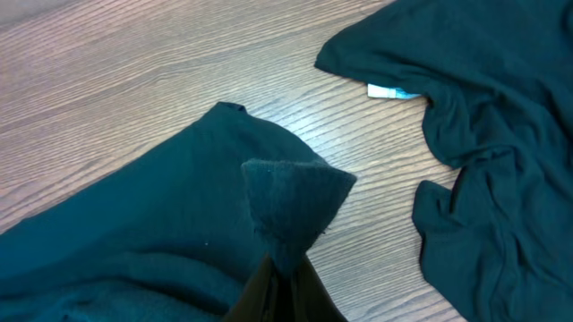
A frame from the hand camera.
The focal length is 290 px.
**Which sideways direction, as seen in the image, moves the gripper away from the cloth near (144, 251)?**
Right.

**Imagine someone sliding the fabric near (474, 53) over to the cloth near (144, 251). Right or left, in the image?**
Left.

**Which vertical direction in the frame gets the fabric near (474, 53) over to the cloth near (144, 251)?**
Down.

